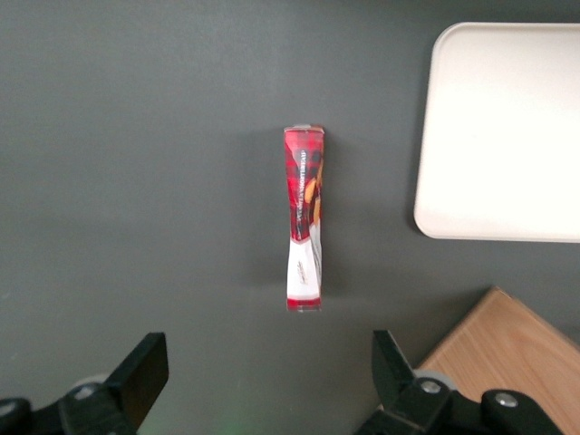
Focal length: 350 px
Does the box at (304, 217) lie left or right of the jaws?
From what I can see, right.
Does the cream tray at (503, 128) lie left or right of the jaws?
From what I can see, right.
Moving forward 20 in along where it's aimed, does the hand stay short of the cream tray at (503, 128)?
no
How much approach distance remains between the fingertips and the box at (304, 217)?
The box at (304, 217): 8.8 in.
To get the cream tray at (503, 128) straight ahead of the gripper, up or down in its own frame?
You'd move up.
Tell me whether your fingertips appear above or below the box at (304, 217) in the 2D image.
In the 2D image, the fingertips are below the box at (304, 217).
